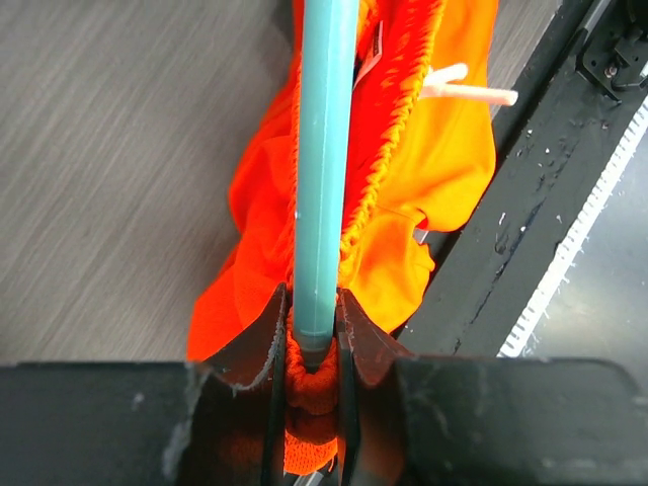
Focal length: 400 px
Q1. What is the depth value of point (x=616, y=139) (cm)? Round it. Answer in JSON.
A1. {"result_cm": 43}

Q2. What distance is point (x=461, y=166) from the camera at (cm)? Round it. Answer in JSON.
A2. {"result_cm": 36}

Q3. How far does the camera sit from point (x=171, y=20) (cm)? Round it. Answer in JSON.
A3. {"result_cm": 32}

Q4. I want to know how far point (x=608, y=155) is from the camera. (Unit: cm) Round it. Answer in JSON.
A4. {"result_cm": 42}

